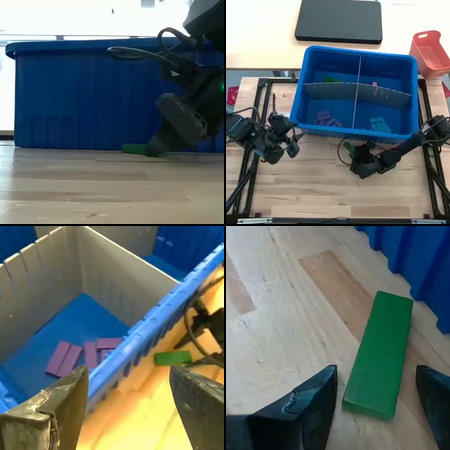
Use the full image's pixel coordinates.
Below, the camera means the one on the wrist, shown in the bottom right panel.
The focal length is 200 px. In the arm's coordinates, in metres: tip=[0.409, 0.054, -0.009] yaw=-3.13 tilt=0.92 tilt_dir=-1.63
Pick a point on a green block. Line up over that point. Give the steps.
Green block: at (378, 353)
Going straight down, the gripper lands at: (378, 372)
Offset right in the picture ~ 0.000 m
Offset up in the picture ~ 0.008 m
Picture right, in the arm's axes = (cos(yaw), sin(yaw)) = (cos(-3.13), sin(-3.13)) = (-1.000, -0.012)
Picture up, in the arm's axes = (-sin(yaw), cos(yaw)) = (0.012, -1.000)
Move = offset right * picture right + offset up * picture up = 0.000 * (-1.000, -0.012) + 0.008 * (0.012, -1.000) = (0.000, -0.008) m
Target = tip + move = (0.409, 0.054) + (0.000, -0.008) = (0.409, 0.046) m
Length of the move = sqrt(0.000**2 + (-0.008)**2) = 0.008 m
Lined up before the move (within 0.02 m)? 0.008 < 0.02, so yes
